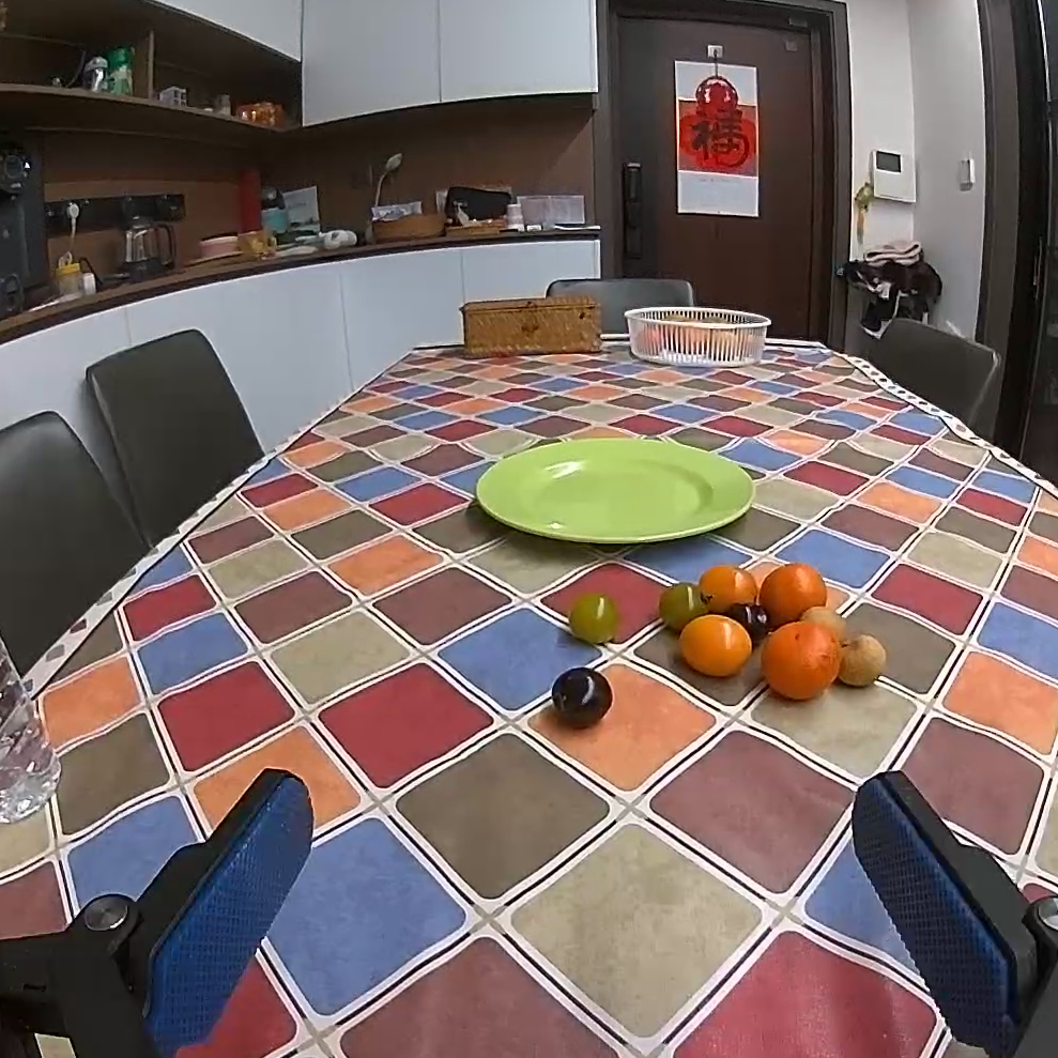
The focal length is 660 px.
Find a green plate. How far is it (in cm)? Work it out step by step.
Location: (603, 487)
Edges: (476, 491), (753, 491)
Span in pixels = 753 - 476 = 277 px
Actual span ≈ 21.8 cm
Distance from the camera = focal length * actual span / span in pixels = 660 * 21.8 / 277 = 51.9 cm
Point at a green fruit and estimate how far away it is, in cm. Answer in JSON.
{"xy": [681, 602], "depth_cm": 35.9}
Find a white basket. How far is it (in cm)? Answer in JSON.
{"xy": [663, 333], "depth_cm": 101.3}
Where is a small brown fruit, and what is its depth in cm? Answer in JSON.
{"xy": [865, 656], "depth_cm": 31.0}
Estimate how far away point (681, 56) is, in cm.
193.8
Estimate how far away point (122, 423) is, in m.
0.89
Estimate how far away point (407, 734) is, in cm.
29.9
